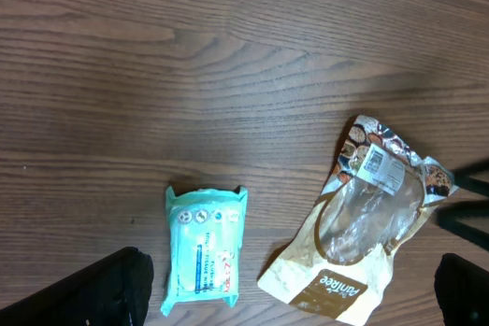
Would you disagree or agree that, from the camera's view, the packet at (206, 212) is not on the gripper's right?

agree

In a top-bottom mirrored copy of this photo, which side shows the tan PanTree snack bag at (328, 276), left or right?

right

